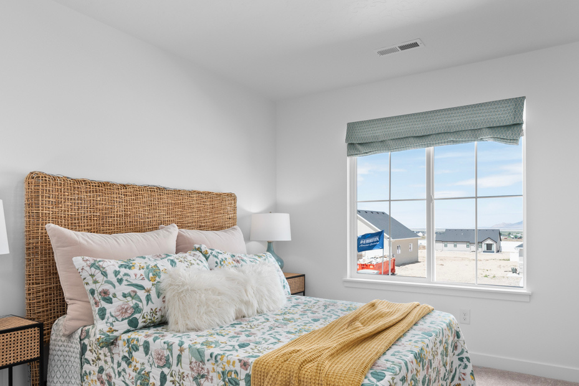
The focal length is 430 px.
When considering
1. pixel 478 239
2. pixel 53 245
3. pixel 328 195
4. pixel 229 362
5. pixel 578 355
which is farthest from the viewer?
pixel 328 195

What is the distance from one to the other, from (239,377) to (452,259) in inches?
103

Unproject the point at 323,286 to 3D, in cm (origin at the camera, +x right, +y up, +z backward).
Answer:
(34, -93, -422)

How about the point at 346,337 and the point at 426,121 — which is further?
the point at 426,121

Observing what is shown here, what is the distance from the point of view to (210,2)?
2729mm

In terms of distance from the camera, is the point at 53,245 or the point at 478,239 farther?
the point at 478,239

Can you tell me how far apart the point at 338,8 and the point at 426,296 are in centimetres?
240

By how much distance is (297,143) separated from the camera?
4497 millimetres

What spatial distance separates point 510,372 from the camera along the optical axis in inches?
128

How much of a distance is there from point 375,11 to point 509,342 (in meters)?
2.66

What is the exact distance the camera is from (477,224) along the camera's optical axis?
3596 millimetres

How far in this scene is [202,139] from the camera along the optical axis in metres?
3.75

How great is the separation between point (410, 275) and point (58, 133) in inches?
118

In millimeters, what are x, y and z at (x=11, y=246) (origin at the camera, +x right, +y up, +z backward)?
(-1575, -311, -2477)

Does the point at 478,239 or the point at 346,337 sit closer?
the point at 346,337

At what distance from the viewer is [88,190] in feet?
9.23

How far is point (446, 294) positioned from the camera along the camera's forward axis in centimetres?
360

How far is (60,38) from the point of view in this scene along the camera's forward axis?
110 inches

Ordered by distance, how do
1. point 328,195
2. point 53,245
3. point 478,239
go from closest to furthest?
point 53,245 → point 478,239 → point 328,195

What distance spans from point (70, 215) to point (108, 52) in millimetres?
1152

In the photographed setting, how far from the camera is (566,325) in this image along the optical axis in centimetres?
309

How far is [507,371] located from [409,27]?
2.70 metres

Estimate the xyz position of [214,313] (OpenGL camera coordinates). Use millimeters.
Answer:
(-389, -629, -2198)
